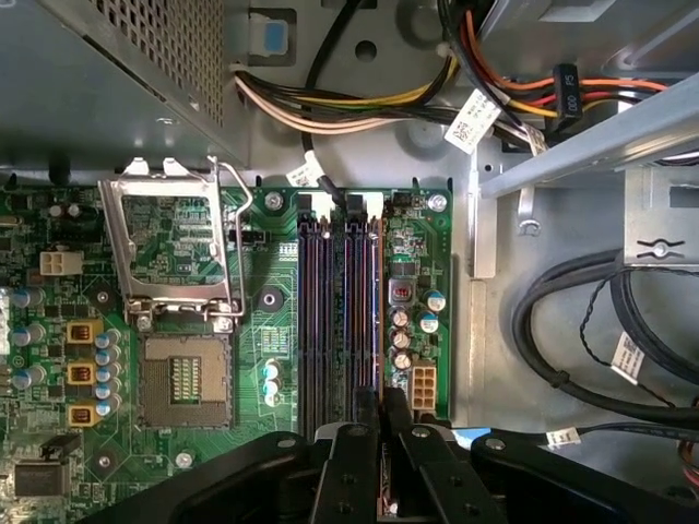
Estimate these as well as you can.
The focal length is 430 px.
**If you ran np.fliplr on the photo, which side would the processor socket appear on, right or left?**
Right

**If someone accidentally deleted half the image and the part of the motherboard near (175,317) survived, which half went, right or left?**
Right

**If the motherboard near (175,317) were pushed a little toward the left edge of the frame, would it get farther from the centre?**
Yes

